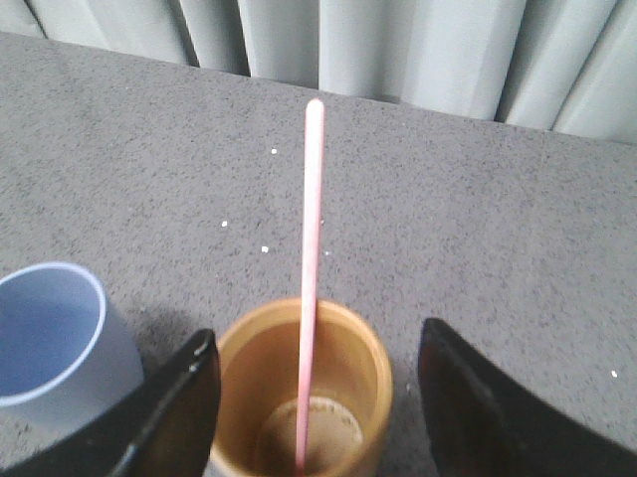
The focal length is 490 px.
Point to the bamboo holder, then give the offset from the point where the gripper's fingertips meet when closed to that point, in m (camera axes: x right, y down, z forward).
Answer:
[344,373], offset (0.013, 0.047, 0.150)

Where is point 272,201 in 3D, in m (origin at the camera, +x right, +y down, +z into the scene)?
(-0.039, -0.023, 0.437)

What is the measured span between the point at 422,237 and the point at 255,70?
285 millimetres

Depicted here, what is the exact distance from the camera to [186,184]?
17.89 inches

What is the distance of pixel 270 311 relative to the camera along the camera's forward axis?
0.750 ft

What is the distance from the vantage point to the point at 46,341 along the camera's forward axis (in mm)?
299

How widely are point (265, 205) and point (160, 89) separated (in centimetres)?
21.1

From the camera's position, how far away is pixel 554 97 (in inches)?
17.65

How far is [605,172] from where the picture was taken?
0.44 meters

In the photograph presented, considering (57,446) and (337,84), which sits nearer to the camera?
(57,446)

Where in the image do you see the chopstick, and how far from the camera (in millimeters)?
(310, 268), 215 millimeters

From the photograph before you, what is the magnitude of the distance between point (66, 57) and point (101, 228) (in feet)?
0.92

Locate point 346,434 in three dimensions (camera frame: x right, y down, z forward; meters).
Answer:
(0.019, 0.125, 0.297)

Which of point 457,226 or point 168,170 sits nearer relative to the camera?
point 457,226

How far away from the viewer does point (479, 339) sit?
13.74 inches

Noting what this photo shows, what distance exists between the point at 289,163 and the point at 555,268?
0.804ft

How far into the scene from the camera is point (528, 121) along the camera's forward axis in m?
0.47

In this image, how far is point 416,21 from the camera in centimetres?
46.5

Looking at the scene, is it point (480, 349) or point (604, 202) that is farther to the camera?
point (604, 202)
